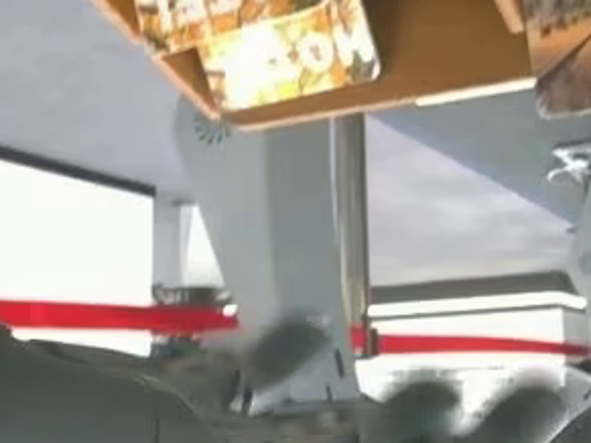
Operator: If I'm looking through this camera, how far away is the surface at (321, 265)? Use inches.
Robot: Approximately 60.3 inches
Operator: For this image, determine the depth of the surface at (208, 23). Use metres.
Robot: Approximately 0.209 metres
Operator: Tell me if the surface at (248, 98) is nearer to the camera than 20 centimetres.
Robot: No
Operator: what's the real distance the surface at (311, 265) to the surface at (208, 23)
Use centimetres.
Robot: Approximately 130.4 centimetres
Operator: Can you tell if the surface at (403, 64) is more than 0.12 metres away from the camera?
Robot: Yes
